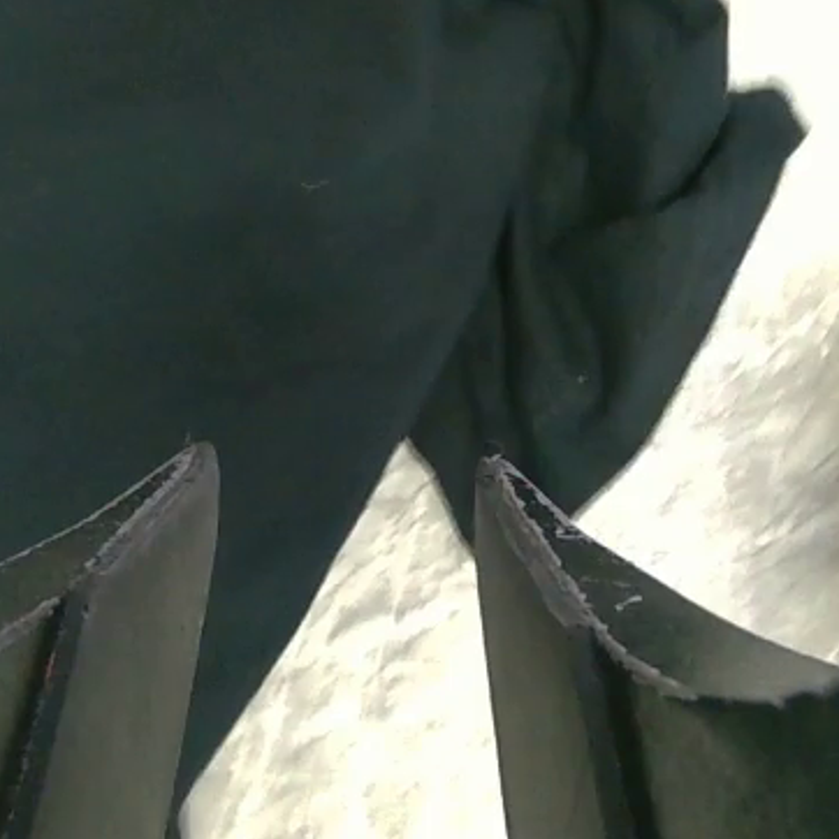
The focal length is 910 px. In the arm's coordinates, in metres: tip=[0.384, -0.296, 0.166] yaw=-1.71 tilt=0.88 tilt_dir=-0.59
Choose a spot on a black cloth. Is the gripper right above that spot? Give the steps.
Black cloth: pixel (325, 140)
Where the gripper would land: (147, 374)
Gap right in the image ~ 0.053 m
Gap up in the image ~ 0.073 m
Image right, in the arm's axes = (cos(yaw), sin(yaw)) = (cos(-1.71), sin(-1.71)) = (-0.139, -0.990)
Image up, in the arm's axes = (-sin(yaw), cos(yaw)) = (0.990, -0.139)
Move = gap right * image right + gap up * image up = 0.053 * (-0.139, -0.990) + 0.073 * (0.990, -0.139) = (0.065, -0.063) m
Target = tip + move = (0.384, -0.296) + (0.065, -0.063) = (0.449, -0.359) m
Distance to move = sqrt(0.065**2 + (-0.063)**2) = 0.091 m
Lined up (within 0.02 m)? 0.091 >= 0.02, so no
